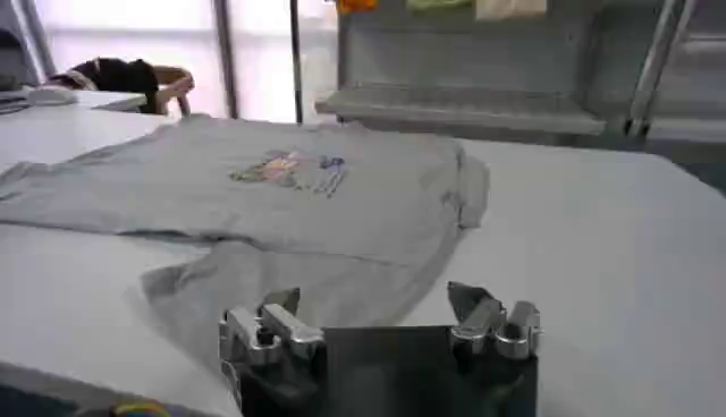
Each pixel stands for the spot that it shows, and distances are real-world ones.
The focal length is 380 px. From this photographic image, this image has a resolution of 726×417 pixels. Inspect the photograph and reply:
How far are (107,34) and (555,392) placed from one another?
2661mm

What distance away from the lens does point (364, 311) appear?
0.27 meters

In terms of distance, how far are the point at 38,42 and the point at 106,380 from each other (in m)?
2.85

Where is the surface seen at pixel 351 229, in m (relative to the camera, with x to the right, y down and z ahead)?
(-0.017, 0.014, 0.382)

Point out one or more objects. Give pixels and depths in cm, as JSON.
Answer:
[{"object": "shirt", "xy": [306, 192], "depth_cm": 46.3}]

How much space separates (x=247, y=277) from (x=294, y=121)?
5.869 ft

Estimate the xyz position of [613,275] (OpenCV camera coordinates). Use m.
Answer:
(0.210, 0.051, 0.319)

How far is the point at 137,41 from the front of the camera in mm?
2036

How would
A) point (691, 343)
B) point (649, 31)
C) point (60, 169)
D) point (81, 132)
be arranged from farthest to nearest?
point (649, 31) → point (81, 132) → point (60, 169) → point (691, 343)

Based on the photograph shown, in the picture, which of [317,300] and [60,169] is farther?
[60,169]

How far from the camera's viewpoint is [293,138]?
2.214ft

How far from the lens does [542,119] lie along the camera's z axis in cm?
113.1

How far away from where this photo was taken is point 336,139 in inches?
26.41

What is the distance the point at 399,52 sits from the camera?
4.903ft

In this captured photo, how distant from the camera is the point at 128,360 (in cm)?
23.0

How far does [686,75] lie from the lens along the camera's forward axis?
1291mm

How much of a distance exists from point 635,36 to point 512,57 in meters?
0.39

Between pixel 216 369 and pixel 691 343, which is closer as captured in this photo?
pixel 216 369
